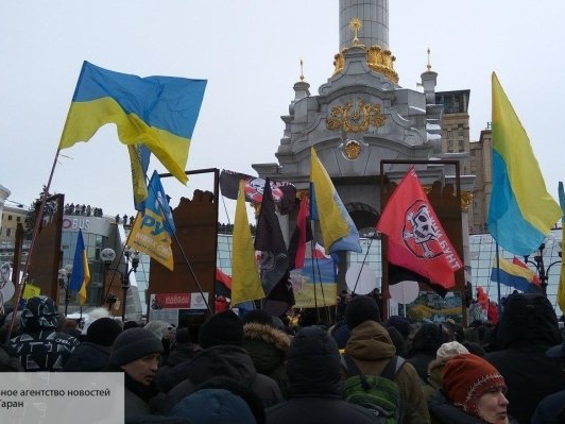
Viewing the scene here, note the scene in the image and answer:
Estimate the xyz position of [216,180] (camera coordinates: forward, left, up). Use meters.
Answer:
(12.74, 1.31, 0.63)

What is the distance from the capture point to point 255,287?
9.86m

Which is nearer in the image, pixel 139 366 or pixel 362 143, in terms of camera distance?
pixel 139 366

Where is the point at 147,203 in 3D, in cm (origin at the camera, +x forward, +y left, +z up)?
(1204, 252, 16)

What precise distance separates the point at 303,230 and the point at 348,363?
801 centimetres

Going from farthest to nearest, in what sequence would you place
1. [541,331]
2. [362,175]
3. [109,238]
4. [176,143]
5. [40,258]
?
[109,238]
[362,175]
[40,258]
[176,143]
[541,331]

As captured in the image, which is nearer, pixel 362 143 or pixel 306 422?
pixel 306 422

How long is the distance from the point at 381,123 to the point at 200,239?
43.6ft

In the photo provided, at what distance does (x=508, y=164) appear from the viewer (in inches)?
333

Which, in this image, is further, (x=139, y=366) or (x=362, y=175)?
(x=362, y=175)

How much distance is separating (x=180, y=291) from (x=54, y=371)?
325 inches

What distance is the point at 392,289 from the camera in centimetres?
1146

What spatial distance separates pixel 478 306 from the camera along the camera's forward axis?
2135cm

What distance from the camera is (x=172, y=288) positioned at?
44.1ft

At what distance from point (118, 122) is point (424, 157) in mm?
17911

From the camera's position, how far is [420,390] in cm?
402

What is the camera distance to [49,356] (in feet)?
16.8

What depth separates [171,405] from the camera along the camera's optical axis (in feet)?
12.2

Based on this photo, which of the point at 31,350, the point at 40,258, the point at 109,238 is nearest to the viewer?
the point at 31,350

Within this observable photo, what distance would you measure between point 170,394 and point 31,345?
185 cm

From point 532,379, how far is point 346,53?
75.6 feet

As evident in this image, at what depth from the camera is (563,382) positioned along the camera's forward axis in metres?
4.14

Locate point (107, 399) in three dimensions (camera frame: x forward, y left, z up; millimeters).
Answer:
(3352, 902, -967)
